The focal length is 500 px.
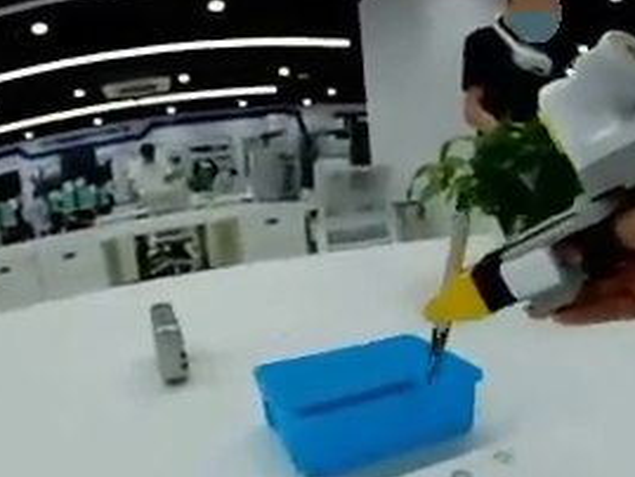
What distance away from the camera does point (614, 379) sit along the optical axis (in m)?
0.450

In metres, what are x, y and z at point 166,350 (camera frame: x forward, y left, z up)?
(0.526, 0.168, -0.121)

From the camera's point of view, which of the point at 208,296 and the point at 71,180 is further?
the point at 71,180

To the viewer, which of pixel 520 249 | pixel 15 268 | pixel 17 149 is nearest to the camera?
pixel 520 249

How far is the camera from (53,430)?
1.409ft

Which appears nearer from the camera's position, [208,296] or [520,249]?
[520,249]

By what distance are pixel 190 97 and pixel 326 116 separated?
156.9 cm

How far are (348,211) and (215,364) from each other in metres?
2.630

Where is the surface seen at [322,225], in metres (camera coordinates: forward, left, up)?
(3.065, -0.030, 0.080)

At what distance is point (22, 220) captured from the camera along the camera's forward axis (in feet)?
16.134

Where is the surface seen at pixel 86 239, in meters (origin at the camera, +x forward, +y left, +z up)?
(2.558, 1.271, 0.036)

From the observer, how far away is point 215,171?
5.548 m

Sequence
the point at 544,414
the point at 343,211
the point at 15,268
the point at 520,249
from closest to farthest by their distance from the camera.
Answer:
the point at 520,249 → the point at 544,414 → the point at 15,268 → the point at 343,211

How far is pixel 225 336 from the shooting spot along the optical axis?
0.687 m

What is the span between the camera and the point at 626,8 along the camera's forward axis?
3503 mm

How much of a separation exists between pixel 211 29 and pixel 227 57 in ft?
1.672

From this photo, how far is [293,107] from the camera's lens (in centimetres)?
568.9

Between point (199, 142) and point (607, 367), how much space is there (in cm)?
547.8

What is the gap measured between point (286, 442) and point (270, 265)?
832 mm

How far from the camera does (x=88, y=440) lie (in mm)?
412

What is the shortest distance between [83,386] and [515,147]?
28.94 inches

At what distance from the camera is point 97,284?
8.475 feet

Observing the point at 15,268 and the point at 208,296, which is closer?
the point at 208,296
